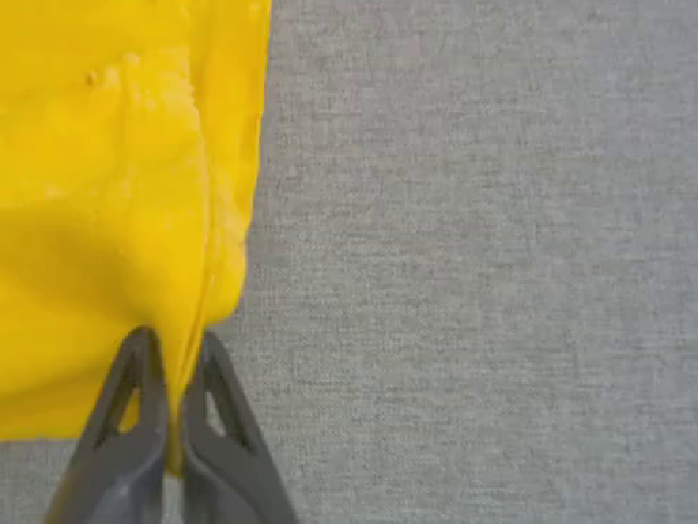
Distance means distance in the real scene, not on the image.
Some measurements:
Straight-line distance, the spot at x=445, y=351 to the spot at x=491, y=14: 96 millimetres.
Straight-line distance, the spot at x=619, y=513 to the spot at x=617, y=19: 130 millimetres.
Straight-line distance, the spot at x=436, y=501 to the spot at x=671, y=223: 92 millimetres.
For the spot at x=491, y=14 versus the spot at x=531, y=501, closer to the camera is the spot at x=531, y=501.
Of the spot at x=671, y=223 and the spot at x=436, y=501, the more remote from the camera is the spot at x=671, y=223.
